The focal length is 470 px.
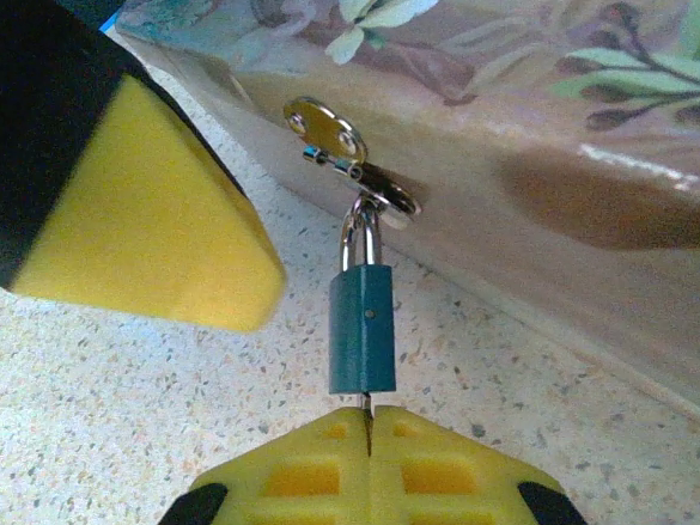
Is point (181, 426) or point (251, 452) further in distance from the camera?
point (181, 426)

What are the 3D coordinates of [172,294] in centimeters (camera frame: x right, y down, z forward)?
(-3.9, 0.7, 10.5)

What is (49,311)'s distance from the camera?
262 millimetres

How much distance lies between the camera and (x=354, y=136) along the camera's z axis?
8.2 centimetres

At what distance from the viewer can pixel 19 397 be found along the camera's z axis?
0.769ft

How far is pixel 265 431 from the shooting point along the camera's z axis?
153mm

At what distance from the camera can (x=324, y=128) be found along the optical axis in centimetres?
8.7

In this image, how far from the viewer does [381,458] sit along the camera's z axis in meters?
0.071

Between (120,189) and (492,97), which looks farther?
(120,189)

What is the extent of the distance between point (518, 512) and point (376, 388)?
3.3cm

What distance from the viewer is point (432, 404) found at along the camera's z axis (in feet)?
0.427

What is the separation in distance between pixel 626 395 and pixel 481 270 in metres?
0.046

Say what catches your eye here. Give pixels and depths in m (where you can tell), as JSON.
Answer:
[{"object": "thin dark key", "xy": [369, 407]}, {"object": "pink flower-printed tin box", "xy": [553, 122], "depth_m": 0.051}, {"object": "silver shackle", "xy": [373, 237], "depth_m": 0.094}]

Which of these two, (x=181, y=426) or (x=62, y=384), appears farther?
(x=62, y=384)

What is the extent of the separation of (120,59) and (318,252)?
0.305 ft

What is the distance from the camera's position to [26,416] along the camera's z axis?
22.4 cm

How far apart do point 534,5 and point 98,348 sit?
0.227 m

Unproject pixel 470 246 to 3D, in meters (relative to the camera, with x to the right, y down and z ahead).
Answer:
(0.025, -0.003, 0.095)
